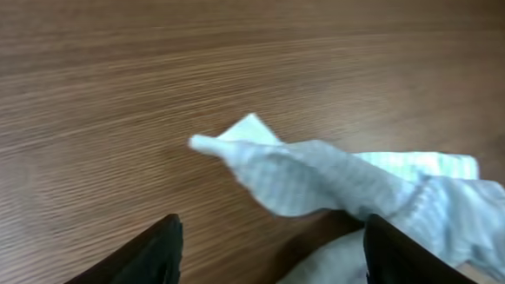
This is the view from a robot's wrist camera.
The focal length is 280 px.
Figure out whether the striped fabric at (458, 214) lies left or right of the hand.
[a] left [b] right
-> b
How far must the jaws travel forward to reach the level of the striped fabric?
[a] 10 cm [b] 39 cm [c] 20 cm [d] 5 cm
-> a
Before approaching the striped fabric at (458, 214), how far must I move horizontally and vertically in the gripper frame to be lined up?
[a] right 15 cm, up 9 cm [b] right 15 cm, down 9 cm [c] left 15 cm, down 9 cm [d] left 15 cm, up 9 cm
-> b
